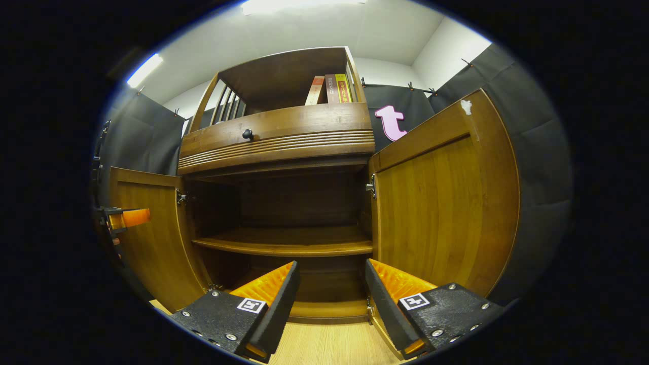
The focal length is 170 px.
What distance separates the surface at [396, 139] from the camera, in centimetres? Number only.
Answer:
89.4
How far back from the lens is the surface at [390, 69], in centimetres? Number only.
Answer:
152.2
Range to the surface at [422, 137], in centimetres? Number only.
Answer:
16.0
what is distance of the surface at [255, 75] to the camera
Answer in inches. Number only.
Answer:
22.0
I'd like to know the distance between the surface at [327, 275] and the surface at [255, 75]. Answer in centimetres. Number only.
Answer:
120.1
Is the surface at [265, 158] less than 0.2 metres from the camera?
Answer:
no
